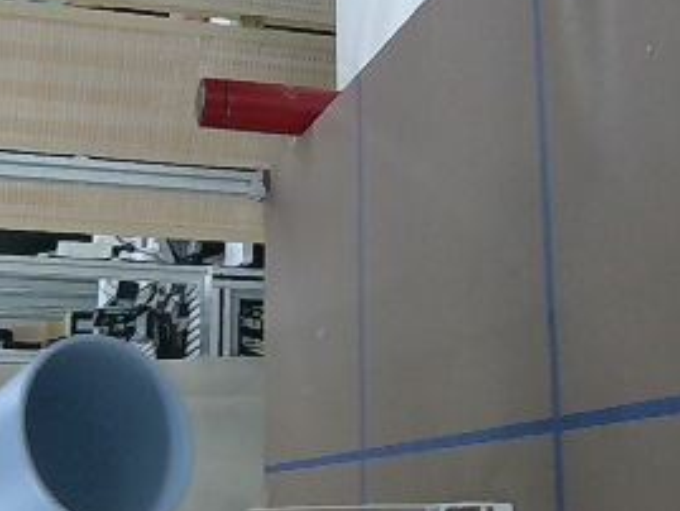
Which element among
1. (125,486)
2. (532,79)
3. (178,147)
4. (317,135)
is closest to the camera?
(125,486)

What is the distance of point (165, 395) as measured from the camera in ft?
1.572

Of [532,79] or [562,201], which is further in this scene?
[532,79]

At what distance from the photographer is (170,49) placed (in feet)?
6.657

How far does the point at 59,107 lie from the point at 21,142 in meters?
0.088

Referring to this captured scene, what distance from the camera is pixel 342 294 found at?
125.8 cm

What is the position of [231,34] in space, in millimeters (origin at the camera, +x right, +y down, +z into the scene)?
(-193, -393, 2060)

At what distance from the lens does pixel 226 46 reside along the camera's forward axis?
2052 mm

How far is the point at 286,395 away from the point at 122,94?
791 mm

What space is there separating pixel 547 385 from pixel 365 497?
39.2cm

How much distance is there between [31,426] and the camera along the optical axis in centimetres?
50.7

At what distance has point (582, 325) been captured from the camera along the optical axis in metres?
0.767

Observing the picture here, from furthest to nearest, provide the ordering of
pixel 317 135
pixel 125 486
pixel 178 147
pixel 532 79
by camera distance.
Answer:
pixel 178 147 → pixel 317 135 → pixel 532 79 → pixel 125 486

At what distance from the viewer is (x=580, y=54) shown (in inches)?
31.00

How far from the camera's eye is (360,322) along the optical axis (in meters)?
1.199

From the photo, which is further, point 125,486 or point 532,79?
point 532,79

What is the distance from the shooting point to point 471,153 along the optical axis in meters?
0.955

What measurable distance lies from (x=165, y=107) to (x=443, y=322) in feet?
3.827

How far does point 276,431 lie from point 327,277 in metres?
0.273

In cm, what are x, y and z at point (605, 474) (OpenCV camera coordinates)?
(16.6, 13.7, 73.3)

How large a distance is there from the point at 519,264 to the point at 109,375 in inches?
17.24

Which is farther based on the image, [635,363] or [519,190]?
[519,190]

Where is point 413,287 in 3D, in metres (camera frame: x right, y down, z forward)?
(0.067, 0.029, 1.064)
